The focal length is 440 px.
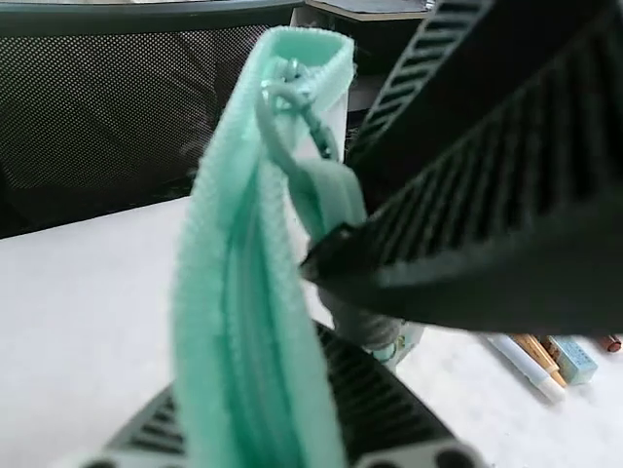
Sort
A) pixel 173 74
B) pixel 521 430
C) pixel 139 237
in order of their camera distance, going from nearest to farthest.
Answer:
1. pixel 521 430
2. pixel 139 237
3. pixel 173 74

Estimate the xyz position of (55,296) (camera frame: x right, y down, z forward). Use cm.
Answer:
(-21.6, 5.5, 37.4)

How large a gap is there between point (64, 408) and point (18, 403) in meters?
0.03

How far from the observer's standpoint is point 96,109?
611 mm

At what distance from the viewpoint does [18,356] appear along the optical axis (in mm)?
322

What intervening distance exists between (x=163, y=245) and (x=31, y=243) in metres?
0.13

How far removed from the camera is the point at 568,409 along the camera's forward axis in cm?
28.6

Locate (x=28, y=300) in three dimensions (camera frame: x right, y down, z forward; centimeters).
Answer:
(-23.6, 5.7, 37.0)

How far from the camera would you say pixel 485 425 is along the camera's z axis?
0.906 ft

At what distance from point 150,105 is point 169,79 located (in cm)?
4.8

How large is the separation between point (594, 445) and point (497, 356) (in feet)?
0.25

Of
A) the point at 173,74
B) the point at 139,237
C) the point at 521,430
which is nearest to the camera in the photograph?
the point at 521,430

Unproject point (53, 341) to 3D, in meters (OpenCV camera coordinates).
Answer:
(-0.194, 0.082, 0.333)

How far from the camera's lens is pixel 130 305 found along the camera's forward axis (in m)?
0.36

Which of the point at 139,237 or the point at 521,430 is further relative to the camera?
the point at 139,237

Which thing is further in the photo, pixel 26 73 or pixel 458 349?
pixel 26 73

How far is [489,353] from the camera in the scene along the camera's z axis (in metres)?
0.32

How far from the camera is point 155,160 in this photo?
27.56 inches

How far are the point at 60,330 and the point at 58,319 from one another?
14 millimetres

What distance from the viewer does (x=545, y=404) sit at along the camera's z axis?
29.0cm

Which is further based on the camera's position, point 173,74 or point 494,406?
point 173,74

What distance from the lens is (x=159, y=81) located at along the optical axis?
2.054 feet

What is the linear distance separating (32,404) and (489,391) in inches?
11.92
